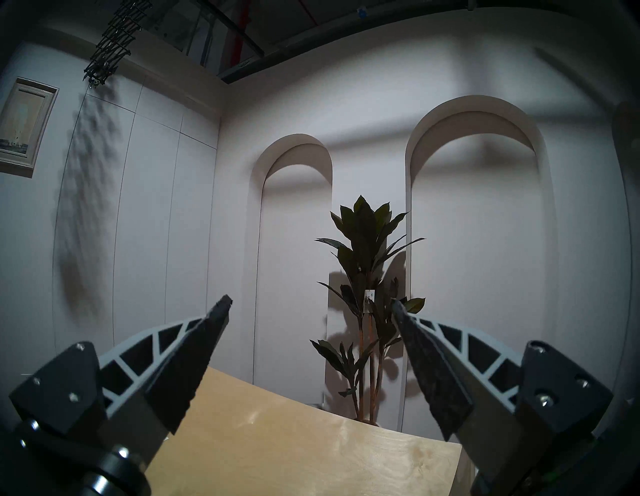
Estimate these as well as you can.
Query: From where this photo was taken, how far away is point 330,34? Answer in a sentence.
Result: Along the camera's viewing axis, point 330,34 is 181.6 cm out.
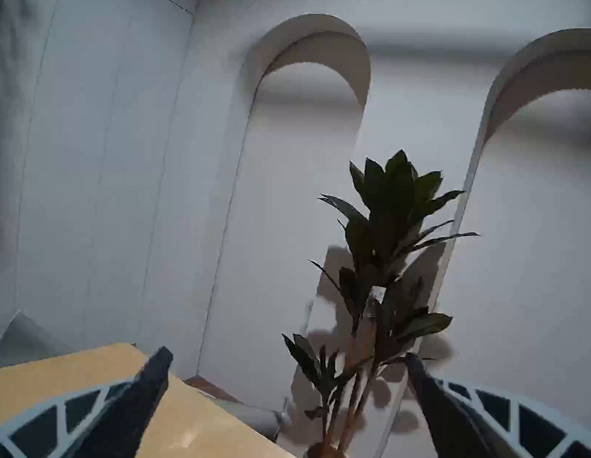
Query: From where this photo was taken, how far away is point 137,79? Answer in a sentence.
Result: Along the camera's viewing axis, point 137,79 is 193.2 cm out.
